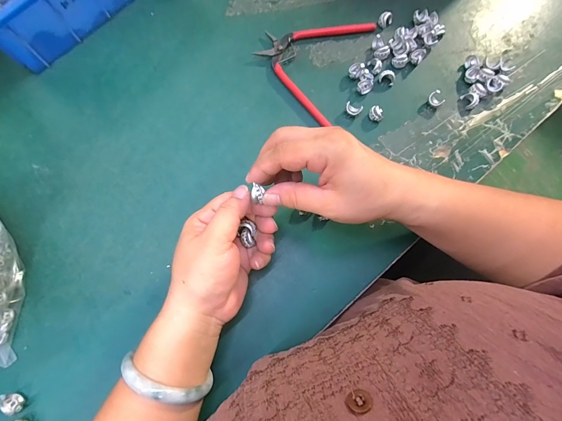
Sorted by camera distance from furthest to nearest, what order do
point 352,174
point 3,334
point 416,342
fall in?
point 3,334 → point 352,174 → point 416,342

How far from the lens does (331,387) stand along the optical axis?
17.1 cm

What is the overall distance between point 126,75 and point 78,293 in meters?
0.247

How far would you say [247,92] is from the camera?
0.348m

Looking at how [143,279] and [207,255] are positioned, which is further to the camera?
[143,279]

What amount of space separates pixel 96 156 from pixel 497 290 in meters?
0.380

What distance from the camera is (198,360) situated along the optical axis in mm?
222

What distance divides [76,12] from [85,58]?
0.046 metres

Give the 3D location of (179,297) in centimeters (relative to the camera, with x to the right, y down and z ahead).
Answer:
(-7.2, 6.2, 21.4)

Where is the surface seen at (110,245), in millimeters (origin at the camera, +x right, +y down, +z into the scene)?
(-170, 35, 301)

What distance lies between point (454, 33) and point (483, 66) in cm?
5.8

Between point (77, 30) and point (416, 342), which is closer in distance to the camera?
point (416, 342)

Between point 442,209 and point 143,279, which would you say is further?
point 143,279

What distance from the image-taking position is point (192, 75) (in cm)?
35.0

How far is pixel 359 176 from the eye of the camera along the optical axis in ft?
0.681

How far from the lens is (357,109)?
1.093 ft

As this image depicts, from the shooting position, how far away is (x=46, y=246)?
0.982 feet

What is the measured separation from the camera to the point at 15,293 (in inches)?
10.96

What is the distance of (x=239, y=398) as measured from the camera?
19.5cm

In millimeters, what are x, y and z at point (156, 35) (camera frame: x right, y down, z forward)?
(-151, -213, 367)

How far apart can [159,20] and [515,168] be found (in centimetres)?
122.7

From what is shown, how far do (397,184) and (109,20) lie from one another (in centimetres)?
39.4

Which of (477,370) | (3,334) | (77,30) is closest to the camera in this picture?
(477,370)
